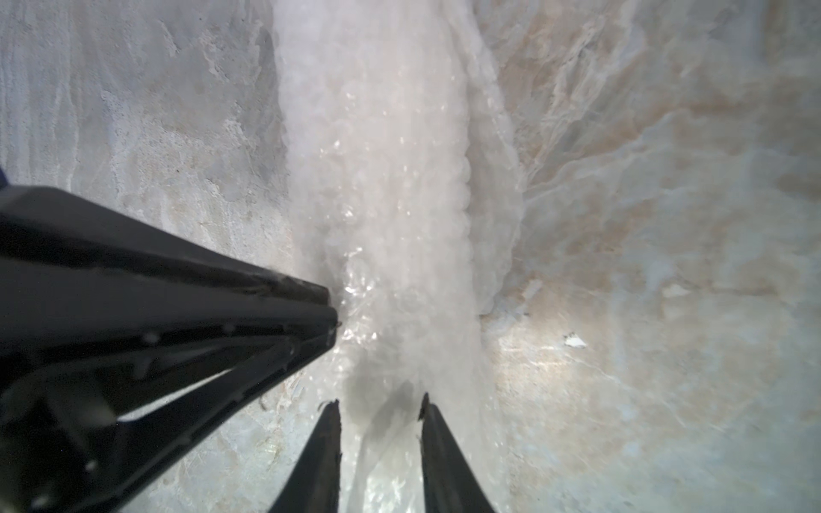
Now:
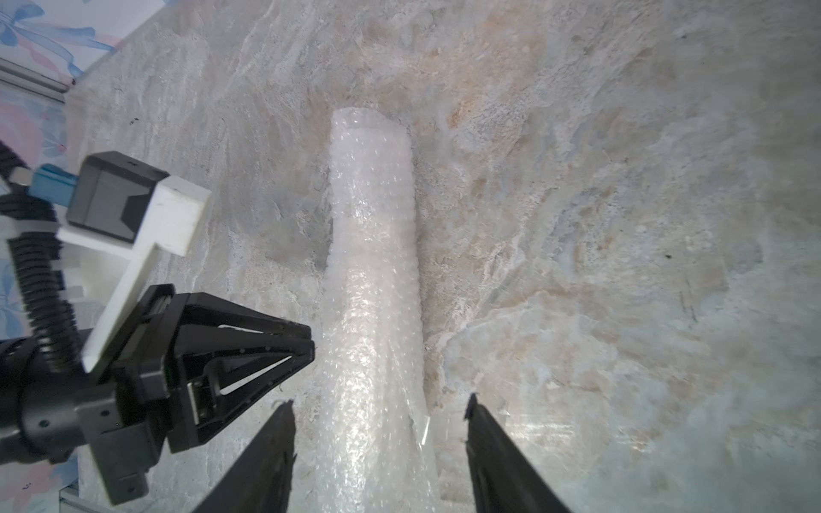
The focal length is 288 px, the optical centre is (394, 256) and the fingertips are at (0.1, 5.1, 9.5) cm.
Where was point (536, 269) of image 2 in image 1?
[670, 65]
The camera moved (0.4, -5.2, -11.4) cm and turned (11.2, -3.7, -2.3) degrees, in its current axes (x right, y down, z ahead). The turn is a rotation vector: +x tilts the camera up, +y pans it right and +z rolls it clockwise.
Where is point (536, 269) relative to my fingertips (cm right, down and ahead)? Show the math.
In image 1: (670, 65)
Lens distortion: small
With the camera's turn undone = (670, 65) rotated by (-11.2, 3.7, 2.3) degrees = (683, 139)
Parallax in x = 683 - 536 = 147 px
Pixels from centre = 683 - 394 = 289 px
Depth = (focal length * move right - pixels from centre * move ahead) / parallax = (288 * 0.4 - 289 * (-11.4)) / 147 = (115.2 - (-3294.6)) / 147 = 3409.8 / 147 = 23.2 cm
Right of the camera = (x - centre x) * depth / focal length = (536 - 394) * 23.2 / 288 = 11.4 cm
Down from the camera = (y - centre y) * depth / focal length = (269 - 256) * 23.2 / 288 = 1.0 cm
Offset = (right, down, depth) - fingertips = (11.4, 1.0, 23.2) - (0.1, 5.1, 9.5) = (11.3, -4.1, 13.7) cm
Would closing now pinch that exact spot? no
